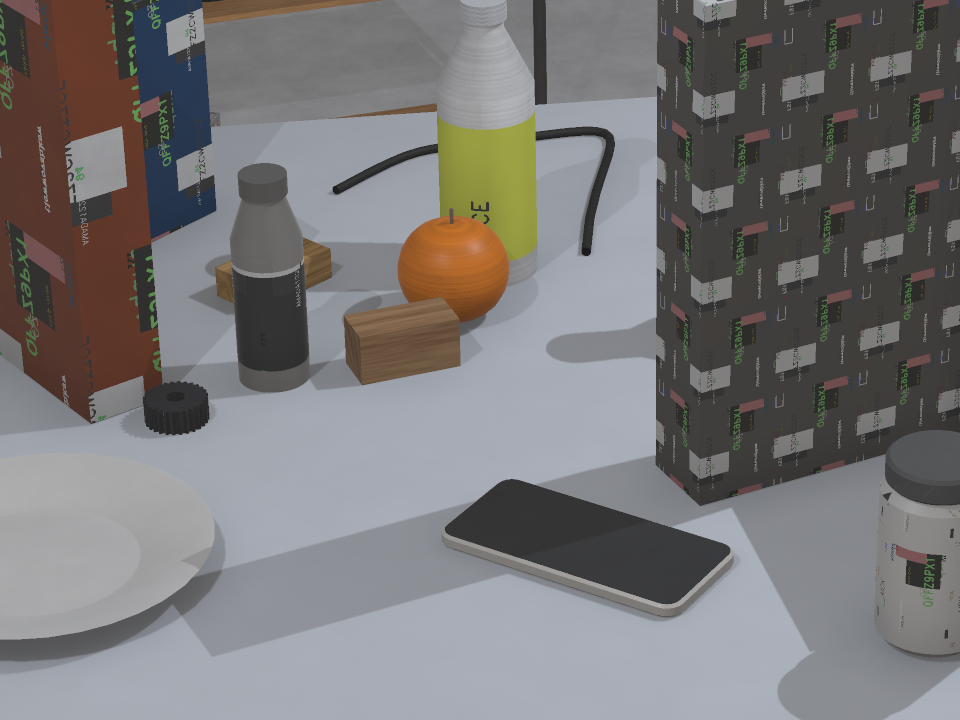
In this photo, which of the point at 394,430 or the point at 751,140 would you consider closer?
the point at 751,140

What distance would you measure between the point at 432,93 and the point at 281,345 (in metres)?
1.949

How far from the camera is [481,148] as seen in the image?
2.043 meters

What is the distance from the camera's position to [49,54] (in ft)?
6.015

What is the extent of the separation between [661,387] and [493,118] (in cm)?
26.8

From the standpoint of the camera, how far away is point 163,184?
2154 millimetres

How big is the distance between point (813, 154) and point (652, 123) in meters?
0.556

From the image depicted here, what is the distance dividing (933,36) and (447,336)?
38.5 centimetres

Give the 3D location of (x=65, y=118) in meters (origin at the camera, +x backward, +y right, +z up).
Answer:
(-1.847, -0.241, 0.141)

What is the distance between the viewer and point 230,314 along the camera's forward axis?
2.068 metres

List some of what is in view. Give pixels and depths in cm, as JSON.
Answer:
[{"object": "block", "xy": [402, 340], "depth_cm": 197.5}, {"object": "bottle", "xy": [489, 134], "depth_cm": 203.9}]

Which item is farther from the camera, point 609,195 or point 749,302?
point 609,195

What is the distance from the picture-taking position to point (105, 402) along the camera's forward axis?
1943mm

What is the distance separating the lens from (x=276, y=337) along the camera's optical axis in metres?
1.955

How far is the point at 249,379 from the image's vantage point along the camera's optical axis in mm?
1975

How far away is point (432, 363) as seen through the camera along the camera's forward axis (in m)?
1.990

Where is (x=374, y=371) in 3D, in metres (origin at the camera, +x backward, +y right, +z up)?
(-1.978, -0.066, -0.007)

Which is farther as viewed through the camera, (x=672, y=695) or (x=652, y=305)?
(x=652, y=305)
